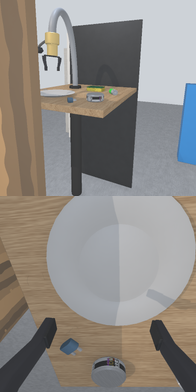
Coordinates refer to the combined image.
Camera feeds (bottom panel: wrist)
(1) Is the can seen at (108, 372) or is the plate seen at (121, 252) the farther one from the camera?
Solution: can
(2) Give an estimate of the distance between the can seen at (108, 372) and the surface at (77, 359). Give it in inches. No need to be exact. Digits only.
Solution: 3
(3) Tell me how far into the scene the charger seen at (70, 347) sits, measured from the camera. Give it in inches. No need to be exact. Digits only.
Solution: 13
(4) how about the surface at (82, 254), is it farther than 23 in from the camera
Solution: No.
